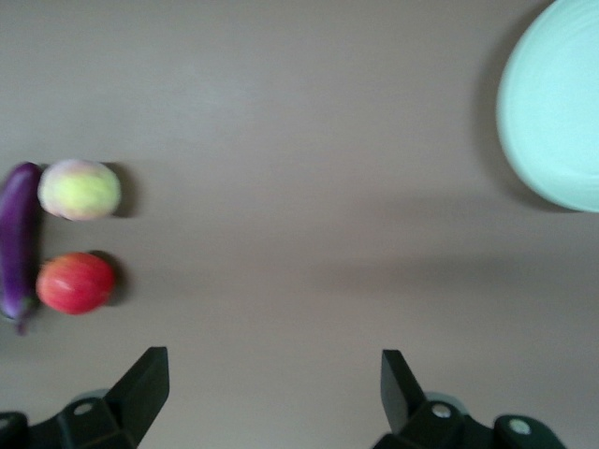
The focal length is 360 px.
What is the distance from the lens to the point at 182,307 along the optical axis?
489mm

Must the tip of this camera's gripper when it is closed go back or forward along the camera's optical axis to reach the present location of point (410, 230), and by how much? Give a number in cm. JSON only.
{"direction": "forward", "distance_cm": 26.1}

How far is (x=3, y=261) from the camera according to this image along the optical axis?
0.465 m

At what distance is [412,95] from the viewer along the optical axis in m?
0.391

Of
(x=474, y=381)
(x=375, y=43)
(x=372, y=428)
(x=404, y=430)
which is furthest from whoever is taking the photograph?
(x=372, y=428)

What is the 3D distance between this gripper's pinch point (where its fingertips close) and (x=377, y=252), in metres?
0.292

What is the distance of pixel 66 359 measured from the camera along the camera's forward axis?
0.537 meters

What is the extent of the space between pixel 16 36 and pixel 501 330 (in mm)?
683

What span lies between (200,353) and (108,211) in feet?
0.744

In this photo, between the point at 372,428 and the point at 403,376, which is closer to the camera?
the point at 403,376

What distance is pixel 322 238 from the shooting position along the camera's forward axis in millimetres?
441

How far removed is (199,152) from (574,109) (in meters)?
0.410

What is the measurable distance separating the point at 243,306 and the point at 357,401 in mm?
202

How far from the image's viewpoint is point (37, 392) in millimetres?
559

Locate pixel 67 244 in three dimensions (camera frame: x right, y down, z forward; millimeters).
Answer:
(-318, 25, 488)

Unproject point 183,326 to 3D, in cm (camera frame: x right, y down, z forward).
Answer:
(-16.2, 13.9, 49.6)

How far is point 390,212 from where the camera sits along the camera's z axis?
0.423 m

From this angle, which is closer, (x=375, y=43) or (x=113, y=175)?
(x=375, y=43)

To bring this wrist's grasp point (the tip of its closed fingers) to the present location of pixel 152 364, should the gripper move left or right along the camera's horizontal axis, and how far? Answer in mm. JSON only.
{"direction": "left", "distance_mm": 45}

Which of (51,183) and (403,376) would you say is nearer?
(403,376)

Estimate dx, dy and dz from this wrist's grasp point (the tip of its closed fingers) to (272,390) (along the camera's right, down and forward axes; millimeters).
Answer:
(-30, 170, 338)

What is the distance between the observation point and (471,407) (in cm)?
46.8

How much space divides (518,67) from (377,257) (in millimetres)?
247

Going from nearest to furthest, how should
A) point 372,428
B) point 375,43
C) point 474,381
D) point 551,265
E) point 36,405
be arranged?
1. point 375,43
2. point 551,265
3. point 474,381
4. point 372,428
5. point 36,405

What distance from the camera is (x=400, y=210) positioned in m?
0.421

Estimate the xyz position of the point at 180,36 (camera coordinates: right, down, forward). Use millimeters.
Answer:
(-138, -214, 406)

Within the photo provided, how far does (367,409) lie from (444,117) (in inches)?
15.18
